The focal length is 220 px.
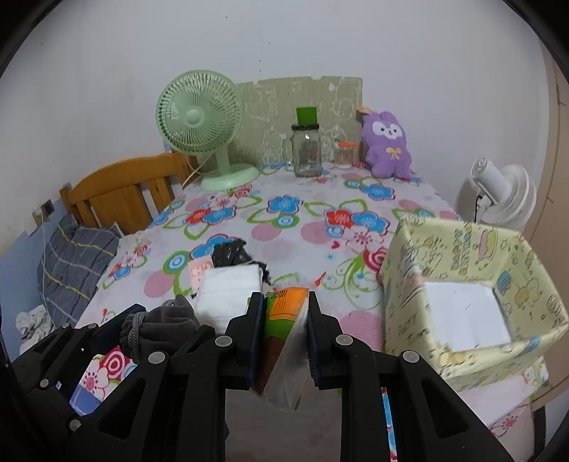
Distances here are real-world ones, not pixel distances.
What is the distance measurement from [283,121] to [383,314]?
60.2cm

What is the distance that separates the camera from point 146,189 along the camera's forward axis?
2.463ft

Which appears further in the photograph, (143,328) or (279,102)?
(279,102)

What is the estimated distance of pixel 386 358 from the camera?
7.1cm

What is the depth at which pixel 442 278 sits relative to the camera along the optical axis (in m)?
0.217

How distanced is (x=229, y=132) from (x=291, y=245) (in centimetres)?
31.4

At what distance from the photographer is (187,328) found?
114mm

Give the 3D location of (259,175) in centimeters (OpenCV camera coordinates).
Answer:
(-6.8, -19.7, 61.0)

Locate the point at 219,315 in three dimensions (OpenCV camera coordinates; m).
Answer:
(-0.057, 0.065, 0.186)

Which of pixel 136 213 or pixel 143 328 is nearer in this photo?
pixel 143 328

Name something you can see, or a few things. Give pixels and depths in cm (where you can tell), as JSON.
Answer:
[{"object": "purple plush", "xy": [388, 146], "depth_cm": 49.3}, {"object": "folded white towel", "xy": [229, 291], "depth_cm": 21.1}, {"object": "wooden headboard", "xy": [125, 192], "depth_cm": 73.7}, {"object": "glass jar", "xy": [308, 149]}, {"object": "yellow patterned box", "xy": [473, 291]}, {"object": "green fan", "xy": [203, 124], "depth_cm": 41.0}]

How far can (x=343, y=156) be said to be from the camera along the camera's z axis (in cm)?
57.3

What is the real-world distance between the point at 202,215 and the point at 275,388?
426 mm

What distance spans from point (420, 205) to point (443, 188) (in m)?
0.430

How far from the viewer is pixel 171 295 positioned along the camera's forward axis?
27.6cm

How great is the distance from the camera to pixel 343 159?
1.901ft

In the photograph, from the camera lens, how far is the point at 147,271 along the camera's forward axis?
0.322 m

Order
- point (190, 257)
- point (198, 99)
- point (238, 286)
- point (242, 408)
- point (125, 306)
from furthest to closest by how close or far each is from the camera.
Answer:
point (198, 99)
point (190, 257)
point (125, 306)
point (238, 286)
point (242, 408)
